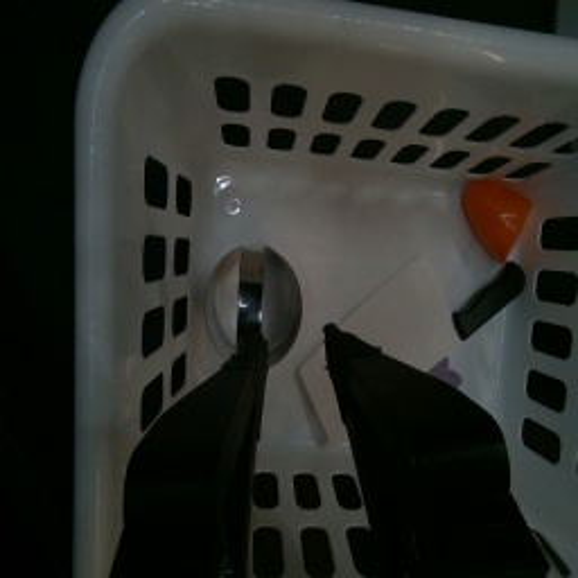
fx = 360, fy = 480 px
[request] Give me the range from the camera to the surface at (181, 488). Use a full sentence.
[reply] Relative to the camera, the surface at (181, 488) sits at a depth of 6.9 cm.
